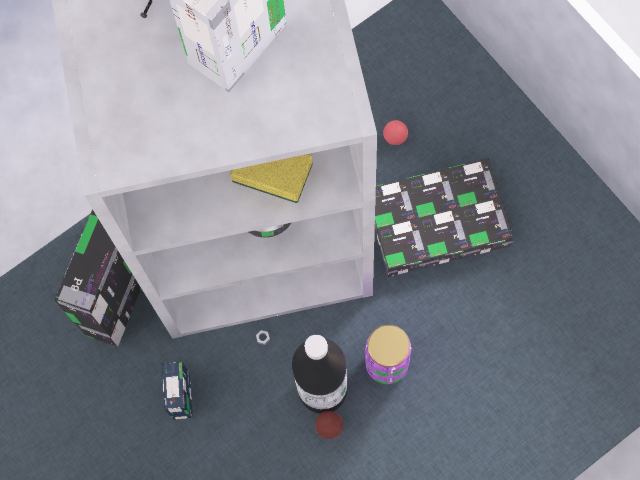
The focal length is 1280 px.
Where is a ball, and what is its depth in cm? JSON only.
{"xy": [395, 132], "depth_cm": 206.8}
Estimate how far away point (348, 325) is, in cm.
201.4
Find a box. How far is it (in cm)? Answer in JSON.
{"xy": [177, 390], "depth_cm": 190.2}
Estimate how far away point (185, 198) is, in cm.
160.6
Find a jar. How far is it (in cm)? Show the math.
Pixel: (388, 354)
Edge pixels: (366, 354), (410, 354)
Span in the image = 410 - 366 = 44 px
Physical span: about 6.4 cm
Depth = focal length * physical span / span in the image = 1280 * 6.4 / 44 = 186.2 cm
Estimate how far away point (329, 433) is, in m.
1.93
